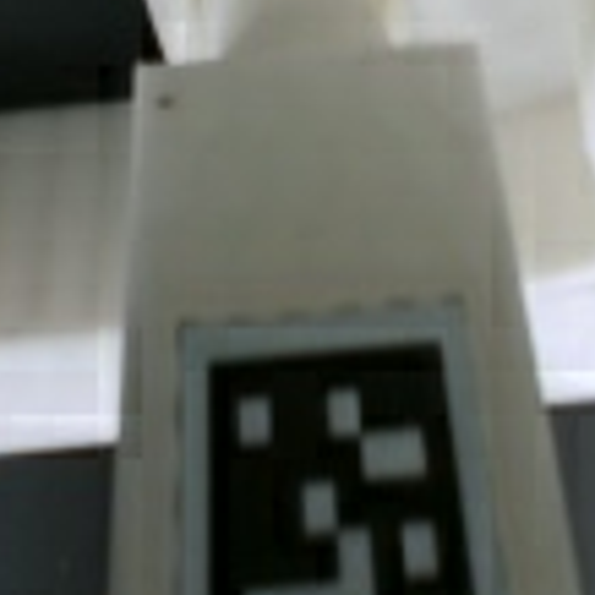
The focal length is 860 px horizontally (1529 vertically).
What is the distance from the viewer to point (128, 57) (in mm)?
153

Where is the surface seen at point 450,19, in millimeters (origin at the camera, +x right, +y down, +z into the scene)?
(25, -25, 139)

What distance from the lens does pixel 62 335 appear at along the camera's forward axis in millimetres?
145

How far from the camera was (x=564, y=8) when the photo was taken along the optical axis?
5.40 inches

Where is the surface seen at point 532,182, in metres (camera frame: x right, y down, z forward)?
(0.039, -0.011, 0.145)

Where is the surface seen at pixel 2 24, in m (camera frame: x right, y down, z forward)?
(-0.051, -0.027, 0.149)

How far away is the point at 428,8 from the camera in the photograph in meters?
0.138

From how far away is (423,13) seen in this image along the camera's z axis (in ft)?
0.455

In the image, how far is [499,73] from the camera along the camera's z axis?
145 millimetres

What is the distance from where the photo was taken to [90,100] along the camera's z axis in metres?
0.159

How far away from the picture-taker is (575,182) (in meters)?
0.141

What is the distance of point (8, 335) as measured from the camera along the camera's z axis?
14.5 cm
